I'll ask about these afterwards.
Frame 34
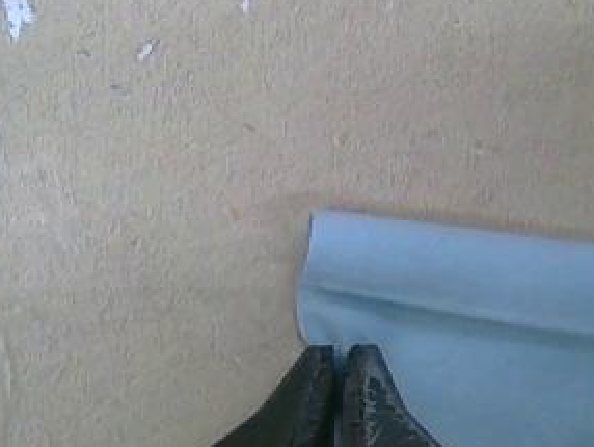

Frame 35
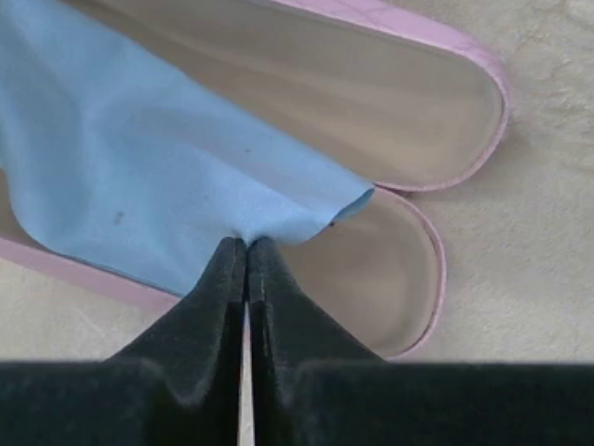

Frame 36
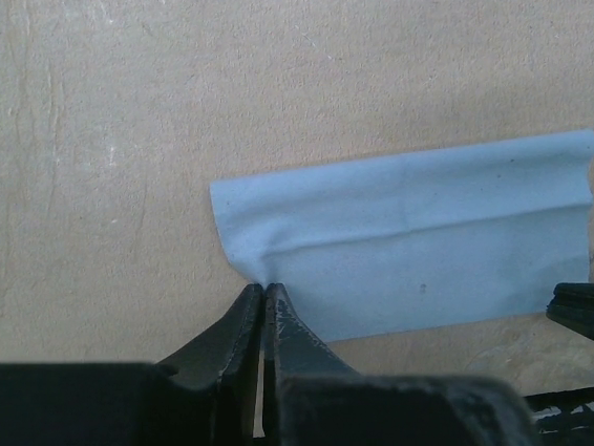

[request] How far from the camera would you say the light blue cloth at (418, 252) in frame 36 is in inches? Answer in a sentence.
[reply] The camera's distance to the light blue cloth at (418, 252) in frame 36 comes out to 6.0 inches.
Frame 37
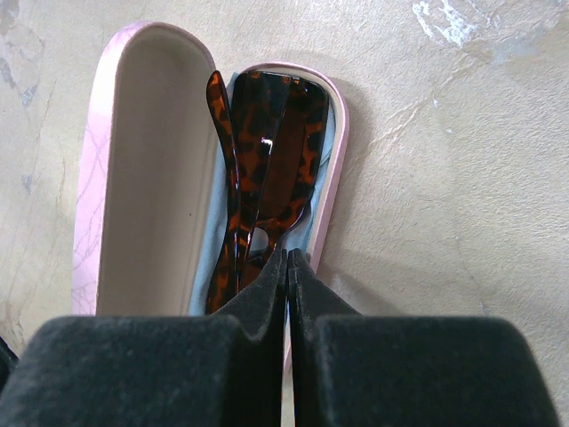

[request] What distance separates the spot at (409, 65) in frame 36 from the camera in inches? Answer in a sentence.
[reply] The camera is separated from the spot at (409, 65) in frame 36 by 5.6 inches.
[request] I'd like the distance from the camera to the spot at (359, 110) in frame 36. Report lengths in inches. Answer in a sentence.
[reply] The depth of the spot at (359, 110) in frame 36 is 5.7 inches.
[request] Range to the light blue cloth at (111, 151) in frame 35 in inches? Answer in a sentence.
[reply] The image puts the light blue cloth at (111, 151) in frame 35 at a depth of 6.1 inches.
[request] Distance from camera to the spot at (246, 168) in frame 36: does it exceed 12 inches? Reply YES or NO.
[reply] NO
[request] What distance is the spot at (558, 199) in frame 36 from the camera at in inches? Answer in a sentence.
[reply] The spot at (558, 199) in frame 36 has a depth from the camera of 6.0 inches.
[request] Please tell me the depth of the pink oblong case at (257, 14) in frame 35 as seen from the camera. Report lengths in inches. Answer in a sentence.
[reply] As far as I can tell, the pink oblong case at (257, 14) in frame 35 is 6.3 inches from the camera.
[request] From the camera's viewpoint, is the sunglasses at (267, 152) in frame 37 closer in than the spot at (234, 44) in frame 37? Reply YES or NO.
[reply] YES
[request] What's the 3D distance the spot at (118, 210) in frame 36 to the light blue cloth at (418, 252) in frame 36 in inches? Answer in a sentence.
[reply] The straight-line distance between the spot at (118, 210) in frame 36 and the light blue cloth at (418, 252) in frame 36 is 4.3 inches.
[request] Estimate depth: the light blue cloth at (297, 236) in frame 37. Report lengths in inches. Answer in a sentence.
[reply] From the lens, the light blue cloth at (297, 236) in frame 37 is about 6.0 inches away.
